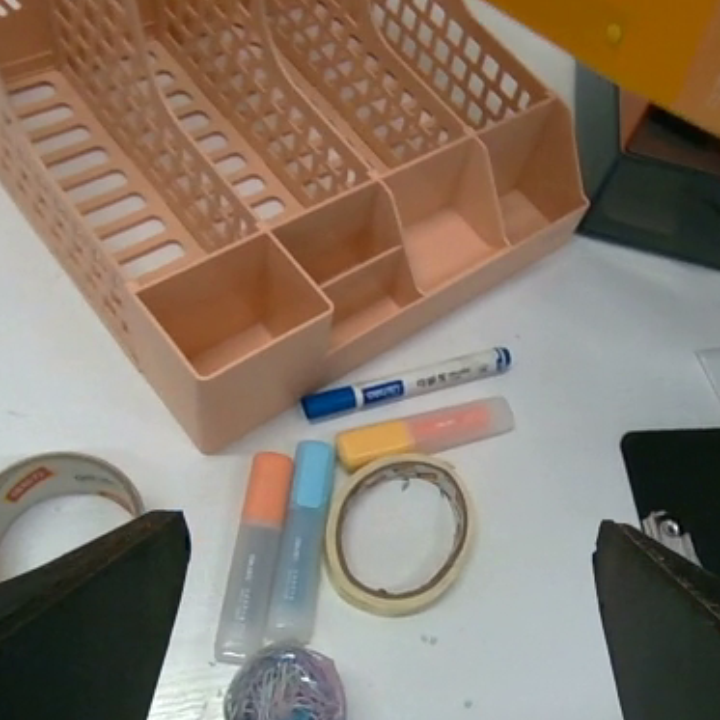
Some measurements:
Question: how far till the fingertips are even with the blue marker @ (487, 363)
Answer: 11.0 inches.

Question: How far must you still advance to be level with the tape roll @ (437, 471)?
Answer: 7.8 inches.

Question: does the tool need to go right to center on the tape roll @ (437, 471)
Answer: Yes.

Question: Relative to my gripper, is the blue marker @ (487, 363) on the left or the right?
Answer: Right.

